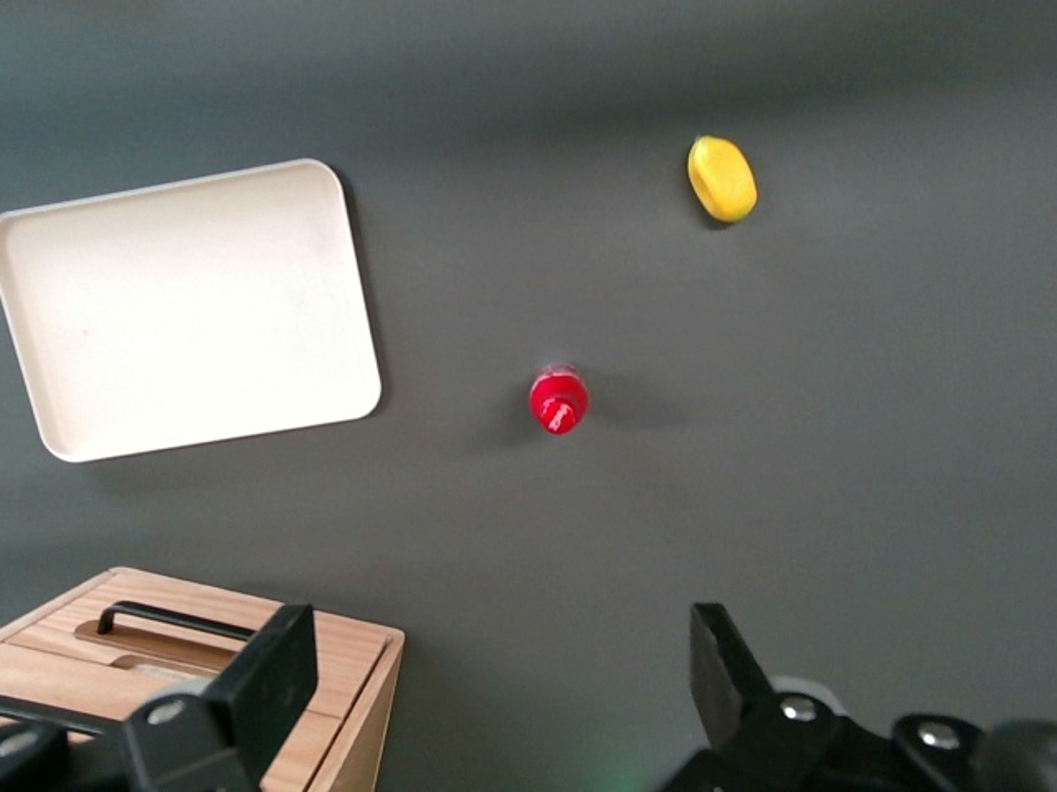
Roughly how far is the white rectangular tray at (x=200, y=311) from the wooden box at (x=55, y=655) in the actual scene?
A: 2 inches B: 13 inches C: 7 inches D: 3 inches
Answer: B
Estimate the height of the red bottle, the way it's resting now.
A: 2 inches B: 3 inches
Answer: B
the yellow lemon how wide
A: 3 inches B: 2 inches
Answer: B
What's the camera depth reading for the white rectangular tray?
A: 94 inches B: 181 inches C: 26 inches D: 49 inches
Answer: C
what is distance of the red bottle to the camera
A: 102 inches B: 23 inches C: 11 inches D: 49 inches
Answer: B
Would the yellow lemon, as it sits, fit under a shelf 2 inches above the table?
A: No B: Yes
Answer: B
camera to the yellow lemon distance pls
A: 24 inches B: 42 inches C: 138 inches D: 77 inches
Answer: A
